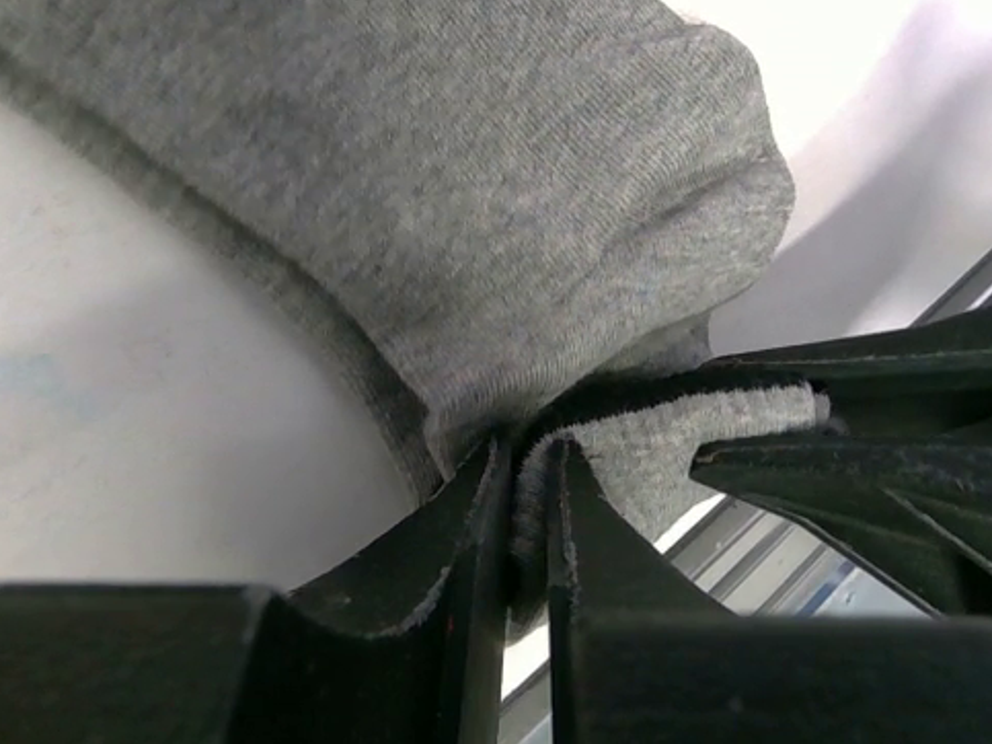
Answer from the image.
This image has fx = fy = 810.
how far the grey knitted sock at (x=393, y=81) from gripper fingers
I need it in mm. 69 mm
